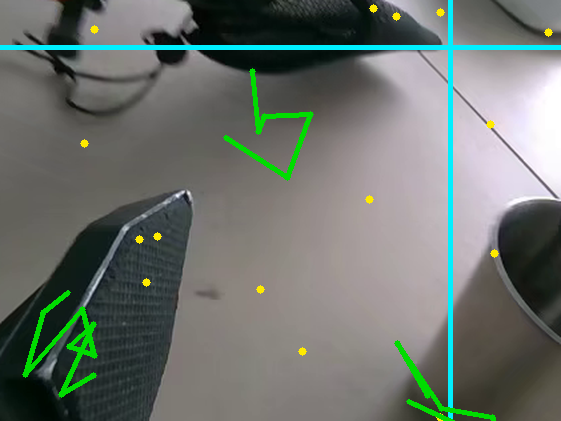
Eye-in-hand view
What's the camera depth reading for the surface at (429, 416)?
19.3 cm
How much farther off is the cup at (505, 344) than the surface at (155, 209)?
5.8 cm
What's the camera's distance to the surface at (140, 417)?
8.0 cm
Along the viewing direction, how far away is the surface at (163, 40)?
26.6 cm
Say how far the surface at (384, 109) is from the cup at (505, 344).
20.3 cm
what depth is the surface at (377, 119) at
31.4 cm
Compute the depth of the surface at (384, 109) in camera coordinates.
32.3 cm
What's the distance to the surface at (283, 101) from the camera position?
30.1 cm
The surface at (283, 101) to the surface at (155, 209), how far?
22.3 cm
